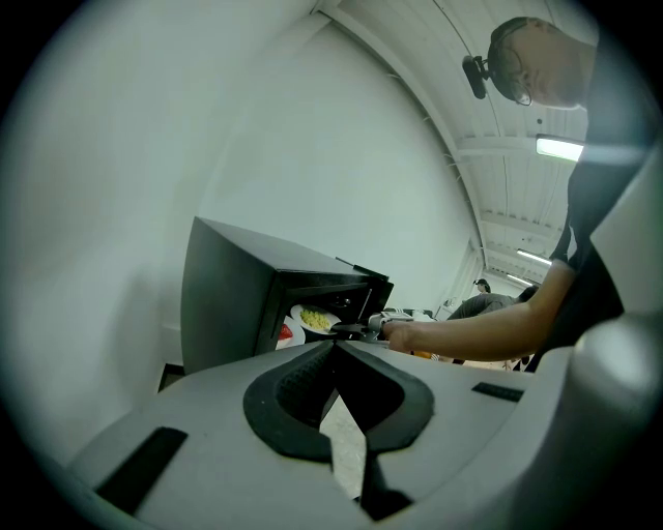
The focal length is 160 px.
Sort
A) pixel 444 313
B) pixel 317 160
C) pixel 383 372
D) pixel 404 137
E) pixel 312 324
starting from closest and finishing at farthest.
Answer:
pixel 383 372 → pixel 312 324 → pixel 317 160 → pixel 404 137 → pixel 444 313

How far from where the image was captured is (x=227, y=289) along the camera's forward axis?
167mm

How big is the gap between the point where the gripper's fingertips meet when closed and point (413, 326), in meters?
0.226

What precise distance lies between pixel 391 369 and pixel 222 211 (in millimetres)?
872

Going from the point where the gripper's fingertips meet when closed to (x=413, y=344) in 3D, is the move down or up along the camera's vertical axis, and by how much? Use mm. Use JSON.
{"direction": "down", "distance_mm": 95}

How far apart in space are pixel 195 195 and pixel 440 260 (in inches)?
106.77

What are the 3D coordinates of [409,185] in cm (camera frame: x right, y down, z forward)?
(72.4, -73.1, 127.5)

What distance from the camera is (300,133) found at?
719 millimetres

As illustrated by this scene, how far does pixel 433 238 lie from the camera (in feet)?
5.739

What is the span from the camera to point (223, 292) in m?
0.174

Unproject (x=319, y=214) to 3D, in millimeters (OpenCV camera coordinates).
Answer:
(-73, -305, 930)

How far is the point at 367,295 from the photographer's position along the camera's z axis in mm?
445

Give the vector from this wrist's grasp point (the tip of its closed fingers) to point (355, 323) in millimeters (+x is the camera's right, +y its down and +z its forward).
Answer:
(50, 89, 250)

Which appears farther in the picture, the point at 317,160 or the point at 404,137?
the point at 404,137

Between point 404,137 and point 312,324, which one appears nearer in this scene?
point 312,324

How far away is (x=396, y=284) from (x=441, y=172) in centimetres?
149.5

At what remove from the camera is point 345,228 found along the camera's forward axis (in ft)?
3.455

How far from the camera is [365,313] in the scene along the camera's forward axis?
456 mm

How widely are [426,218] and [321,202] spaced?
4.232ft

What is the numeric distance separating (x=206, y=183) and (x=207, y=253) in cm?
64.5

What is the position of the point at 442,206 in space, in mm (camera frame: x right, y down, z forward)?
(1426, -745, 1694)

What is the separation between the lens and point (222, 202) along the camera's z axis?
64.1 centimetres

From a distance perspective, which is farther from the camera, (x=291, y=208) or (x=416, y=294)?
(x=416, y=294)

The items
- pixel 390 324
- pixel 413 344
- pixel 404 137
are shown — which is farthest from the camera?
pixel 404 137

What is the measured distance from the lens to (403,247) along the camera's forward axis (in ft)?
4.791

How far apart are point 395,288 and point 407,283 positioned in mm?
227

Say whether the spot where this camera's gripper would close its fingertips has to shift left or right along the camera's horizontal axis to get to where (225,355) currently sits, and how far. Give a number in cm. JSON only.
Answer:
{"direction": "left", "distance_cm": 15.5}
